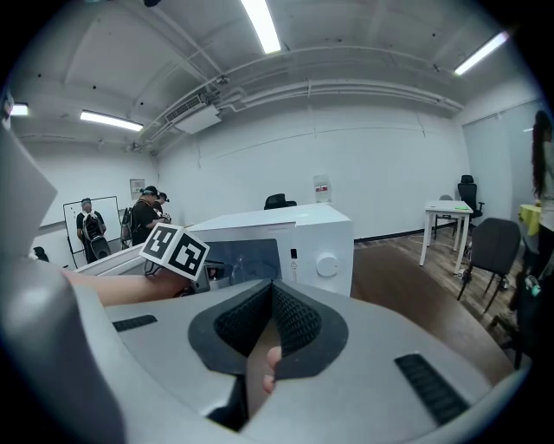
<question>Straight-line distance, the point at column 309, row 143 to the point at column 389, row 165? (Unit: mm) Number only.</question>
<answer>1516</answer>
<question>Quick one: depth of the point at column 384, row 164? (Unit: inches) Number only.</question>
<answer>71.8</answer>
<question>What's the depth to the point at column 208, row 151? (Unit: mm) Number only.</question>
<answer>2618</answer>
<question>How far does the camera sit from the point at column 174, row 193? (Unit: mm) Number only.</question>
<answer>3090</answer>
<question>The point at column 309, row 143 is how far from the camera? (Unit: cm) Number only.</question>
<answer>210.2</answer>
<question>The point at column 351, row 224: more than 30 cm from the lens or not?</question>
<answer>Nope.</answer>
